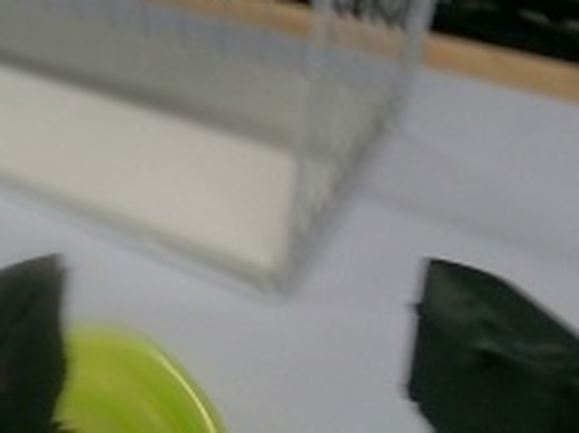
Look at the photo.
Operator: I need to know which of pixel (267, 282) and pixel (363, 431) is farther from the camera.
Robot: When pixel (267, 282) and pixel (363, 431) are compared by camera distance, the farther is pixel (267, 282).
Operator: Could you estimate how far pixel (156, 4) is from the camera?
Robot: Measured from the camera, pixel (156, 4) is 47.4 cm away.
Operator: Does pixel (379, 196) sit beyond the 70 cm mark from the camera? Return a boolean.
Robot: false
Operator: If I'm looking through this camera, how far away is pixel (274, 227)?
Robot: The z-distance from the camera to pixel (274, 227) is 27.7 cm.
